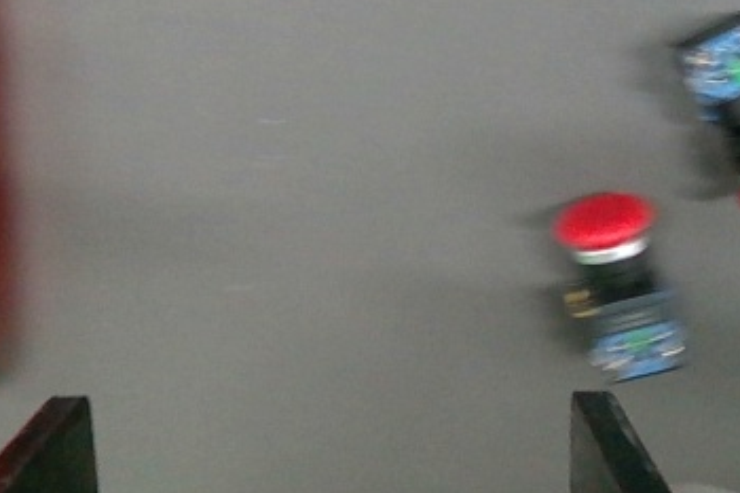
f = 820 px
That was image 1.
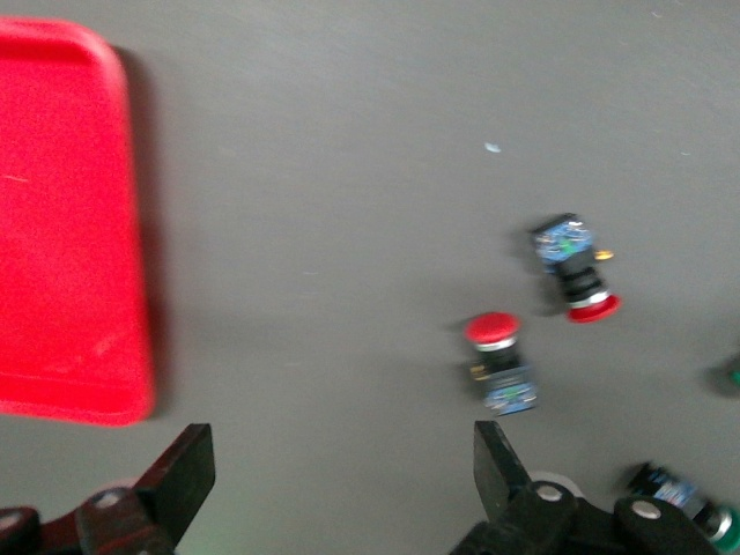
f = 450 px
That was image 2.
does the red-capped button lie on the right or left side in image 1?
Right
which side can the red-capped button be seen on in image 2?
Right
